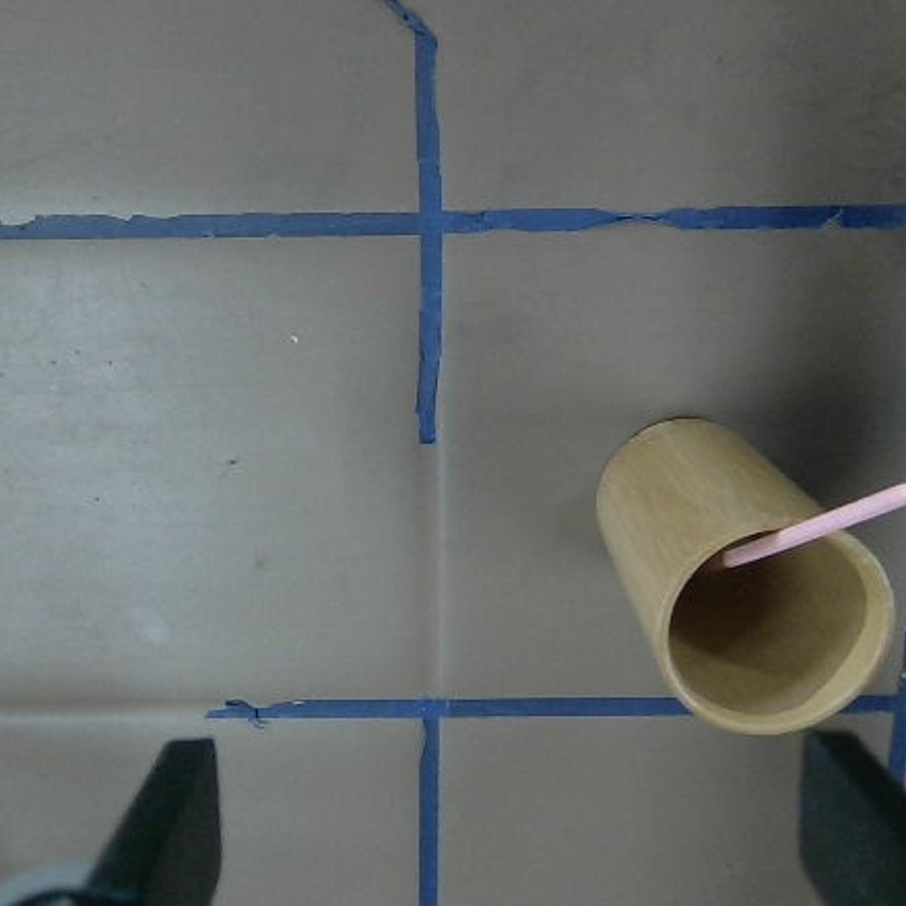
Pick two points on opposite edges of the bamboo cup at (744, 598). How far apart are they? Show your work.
Actual span ≈ 14.4 cm
Edges: (603, 473), (855, 696)
Span in the image = √((855 - 603)² + (696 - 473)²) = 337 px
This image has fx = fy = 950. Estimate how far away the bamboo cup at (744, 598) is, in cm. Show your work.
Depth = focal length · actual span / span in the image = 950 · 14.4 / 337 = 40.6 cm
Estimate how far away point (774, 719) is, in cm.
34.2
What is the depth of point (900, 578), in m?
0.46
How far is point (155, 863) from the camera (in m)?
0.11
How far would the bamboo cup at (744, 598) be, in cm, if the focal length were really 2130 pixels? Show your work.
Depth = focal length · actual span / span in the image = 2130 · 14.4 / 337 = 91.0 cm
